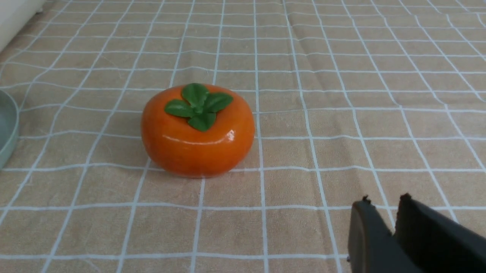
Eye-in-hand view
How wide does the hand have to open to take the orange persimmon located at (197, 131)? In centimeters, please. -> 8.7
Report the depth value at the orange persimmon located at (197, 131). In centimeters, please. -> 25.0
